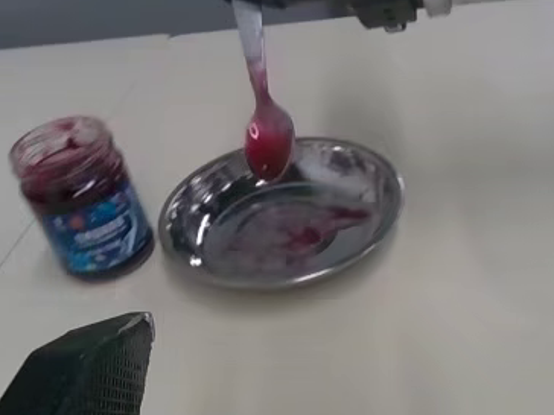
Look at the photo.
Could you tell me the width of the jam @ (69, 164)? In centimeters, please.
About 5.0 centimeters.

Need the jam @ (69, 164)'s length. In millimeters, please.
That's around 88 millimeters.

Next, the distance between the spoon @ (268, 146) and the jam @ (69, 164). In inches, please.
4.0 inches

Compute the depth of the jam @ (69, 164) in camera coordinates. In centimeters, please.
About 29.7 centimeters.

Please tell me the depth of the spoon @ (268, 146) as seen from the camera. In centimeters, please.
Estimated at 33.0 centimeters.

